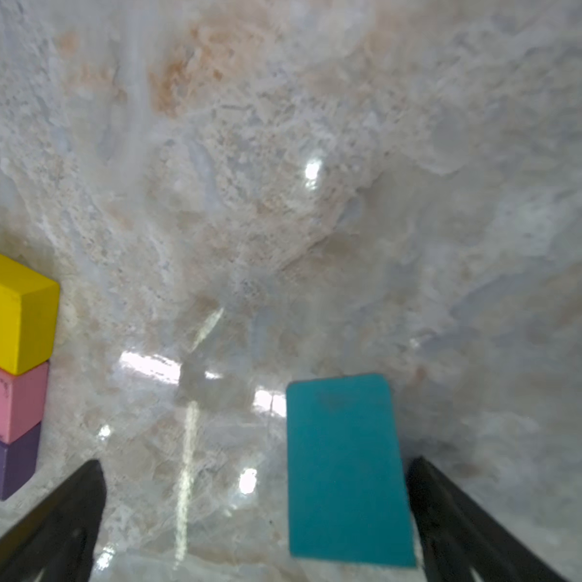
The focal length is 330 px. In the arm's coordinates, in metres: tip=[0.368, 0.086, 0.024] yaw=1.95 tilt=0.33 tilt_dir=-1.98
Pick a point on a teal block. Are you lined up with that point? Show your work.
Teal block: pixel (348, 495)
Spot straight below the gripper: (274, 442)
Error right in the picture ≈ 0.023 m
Error up in the picture ≈ 0.007 m, after correcting for the viewing angle (in raw pixels, the point is below the landing spot)
Picture right, in the arm's axes = (cos(yaw), sin(yaw)) = (cos(1.95), sin(1.95)) = (-0.370, 0.929)
Picture up, in the arm's axes = (-sin(yaw), cos(yaw)) = (-0.929, -0.370)
Move = error right × picture right + error up × picture up = 0.023 × (-0.370, 0.929) + 0.007 × (-0.929, -0.370) = (-0.015, 0.019) m
Target = tip + move = (0.368, 0.086) + (-0.015, 0.019) = (0.353, 0.105) m
Distance to move = √((-0.015)² + 0.019²) = 0.024 m
Lined up (within 0.02 m)? 0.024 ≥ 0.02, so no
